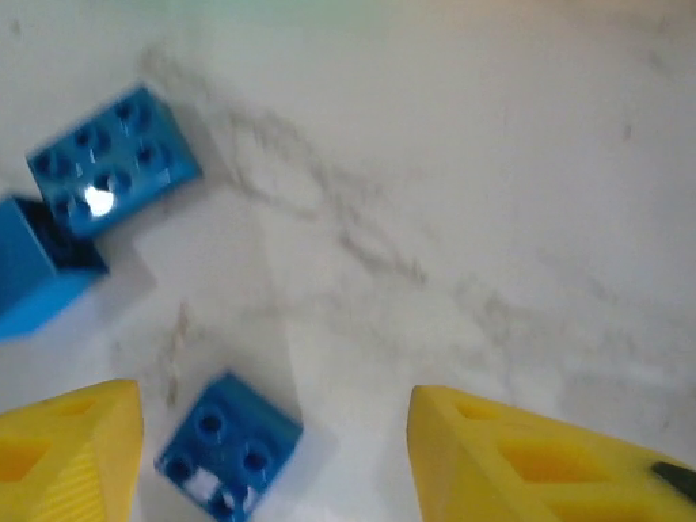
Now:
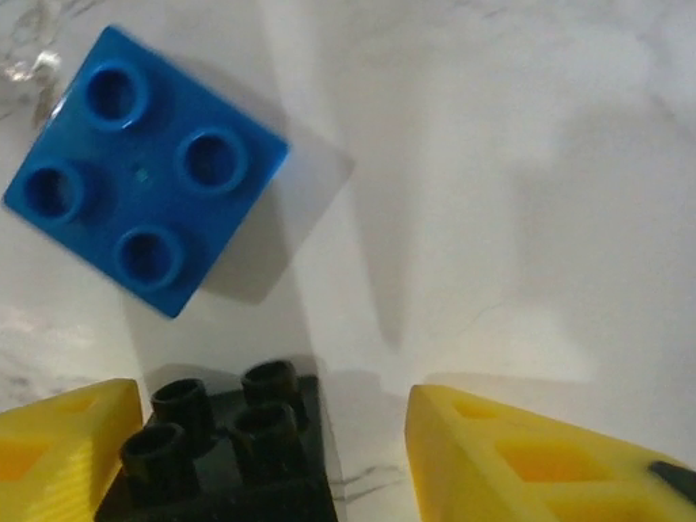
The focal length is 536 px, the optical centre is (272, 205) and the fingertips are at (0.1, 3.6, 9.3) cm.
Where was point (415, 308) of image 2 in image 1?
out of view
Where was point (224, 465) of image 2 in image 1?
out of view
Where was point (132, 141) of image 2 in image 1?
[219, 447]
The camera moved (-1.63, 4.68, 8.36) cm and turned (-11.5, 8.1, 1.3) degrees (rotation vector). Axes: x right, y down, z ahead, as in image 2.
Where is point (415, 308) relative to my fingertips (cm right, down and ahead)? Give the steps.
Match in image 1: out of view, so can't triangulate
Depth ≈ 9.5 cm
Right of the camera = (x − centre x) × depth / focal length = (415 − 272) × 9.5 / 536 = 2.5 cm
Down from the camera = (y − centre y) × depth / focal length = (308 − 205) × 9.5 / 536 = 1.8 cm
From the fingertips = (right, down, depth) − fingertips = (2.5, 1.8, 9.5) − (0.1, 3.6, 9.3) = (2.4, -1.8, 0.2) cm
Between the fingers? maybe
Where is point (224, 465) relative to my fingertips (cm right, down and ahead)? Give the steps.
Match in image 1: out of view, so can't triangulate
Depth ≈ 8.3 cm
Right of the camera = (x − centre x) × depth / focal length = (224 − 272) × 8.3 / 536 = -0.7 cm
Down from the camera = (y − centre y) × depth / focal length = (465 − 205) × 8.3 / 536 = 4.0 cm
From the fingertips = (right, down, depth) − fingertips = (-0.7, 4.0, 8.3) − (0.1, 3.6, 9.3) = (-0.8, 0.4, -1.0) cm
Between the fingers? yes
